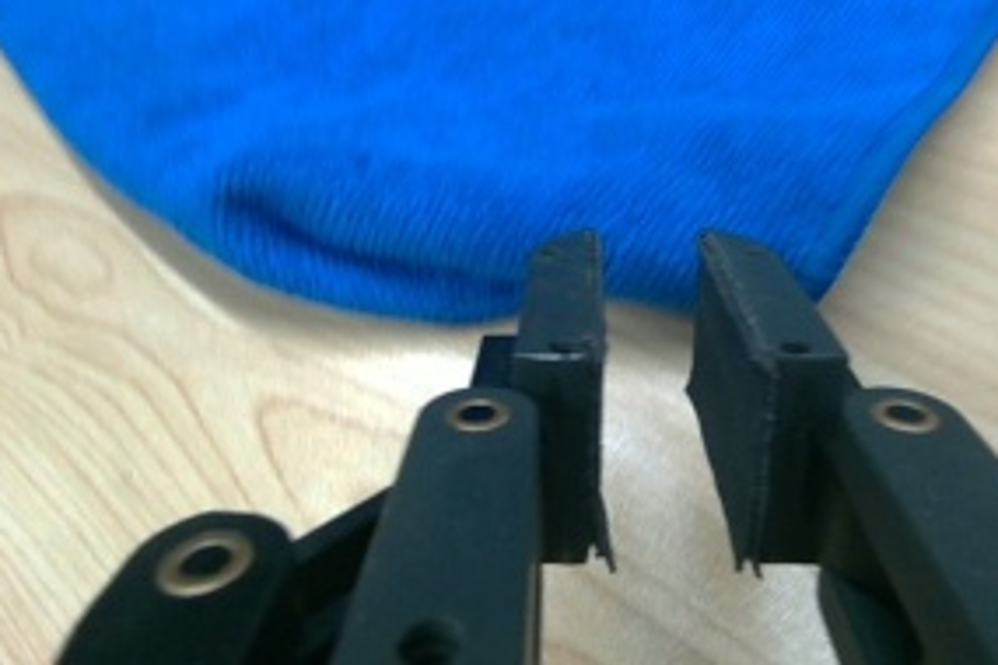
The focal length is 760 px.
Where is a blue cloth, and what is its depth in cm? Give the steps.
Position in the image: (407, 43)
Endpoints: (19, 73), (971, 73)
Span in the image = 971 - 19 = 952 px
Physical span ~ 24.3 cm
Depth = focal length * physical span / span in the image = 760 * 24.3 / 952 = 19.4 cm
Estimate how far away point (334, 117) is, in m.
0.178
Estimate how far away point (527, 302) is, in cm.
8.5
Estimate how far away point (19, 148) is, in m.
0.194
